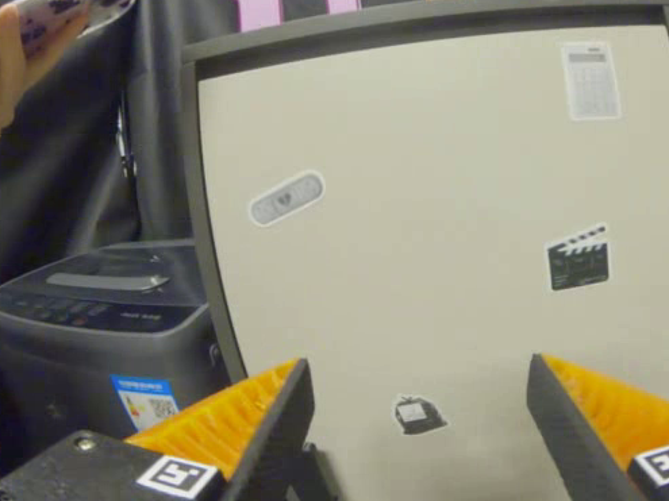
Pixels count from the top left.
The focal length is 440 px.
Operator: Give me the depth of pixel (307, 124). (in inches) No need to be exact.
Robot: Estimated at 11 inches.
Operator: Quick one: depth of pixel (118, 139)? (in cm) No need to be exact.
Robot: Close to 81 centimetres.
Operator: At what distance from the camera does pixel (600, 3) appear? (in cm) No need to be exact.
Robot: Approximately 21 centimetres.
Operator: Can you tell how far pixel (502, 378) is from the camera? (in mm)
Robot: Roughly 277 millimetres from the viewpoint.
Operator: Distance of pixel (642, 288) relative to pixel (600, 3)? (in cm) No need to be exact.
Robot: Roughly 23 centimetres in a straight line.
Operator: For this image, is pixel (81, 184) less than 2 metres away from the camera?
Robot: Yes
